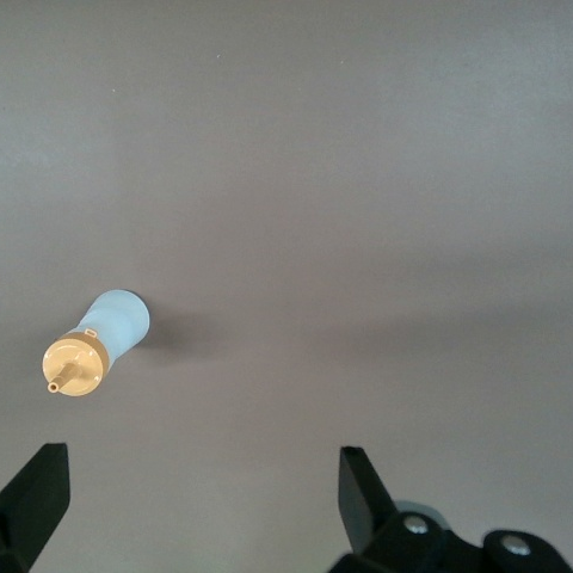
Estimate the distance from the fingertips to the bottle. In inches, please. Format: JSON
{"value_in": 10.3}
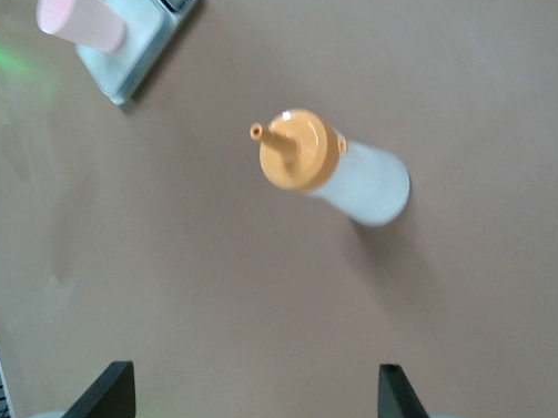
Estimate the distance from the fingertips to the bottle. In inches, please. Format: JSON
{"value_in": 6.0}
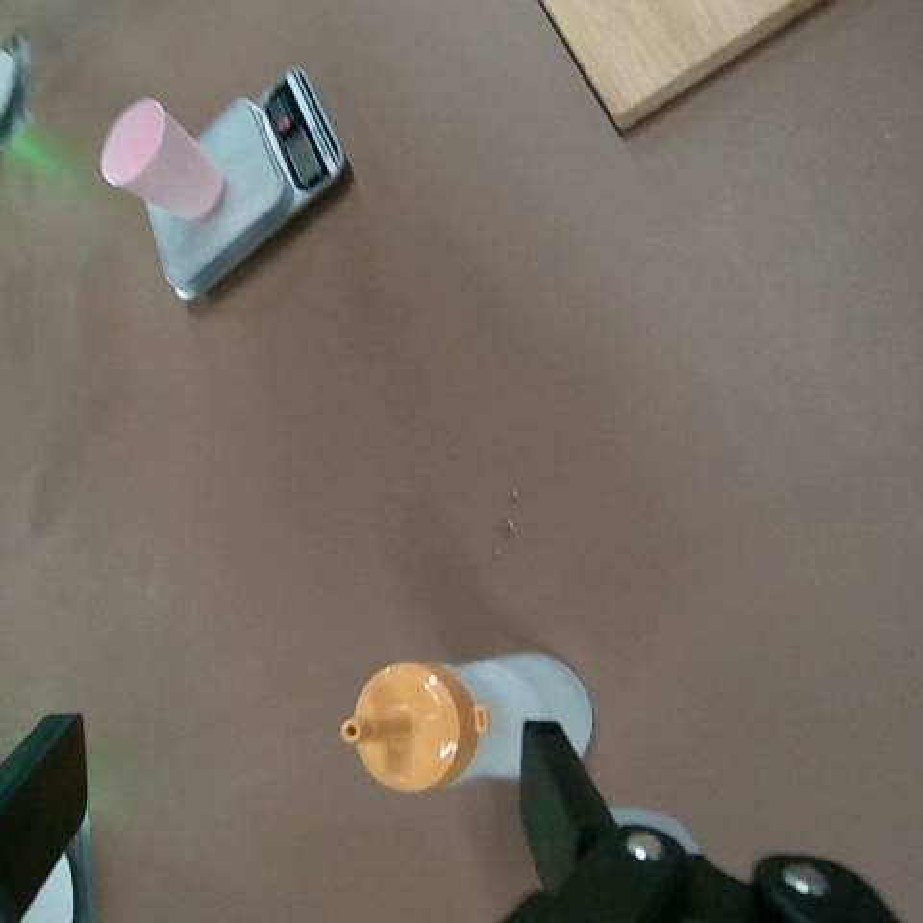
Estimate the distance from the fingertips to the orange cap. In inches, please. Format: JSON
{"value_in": 6.4}
